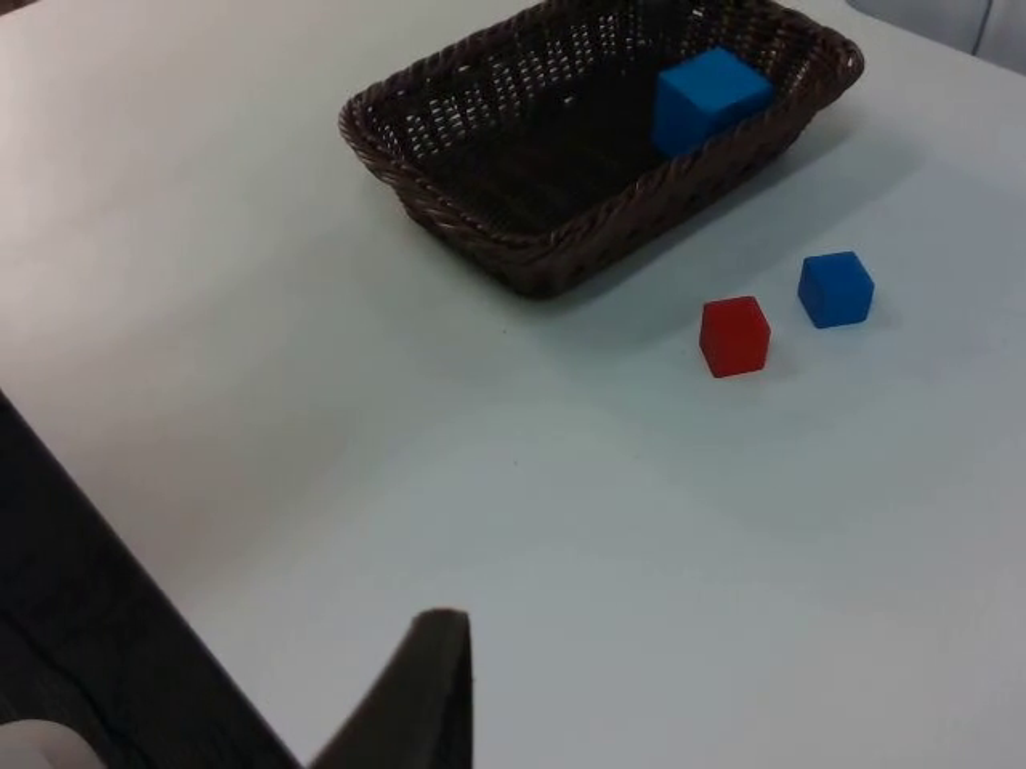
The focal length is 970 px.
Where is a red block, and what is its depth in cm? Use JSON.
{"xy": [735, 329], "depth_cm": 51.5}
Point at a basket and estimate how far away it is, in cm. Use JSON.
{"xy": [510, 143], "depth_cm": 66.1}
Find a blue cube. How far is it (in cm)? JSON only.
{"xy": [710, 92], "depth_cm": 58.9}
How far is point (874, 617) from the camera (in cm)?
43.0
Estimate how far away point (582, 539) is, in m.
0.464
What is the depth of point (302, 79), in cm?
75.0
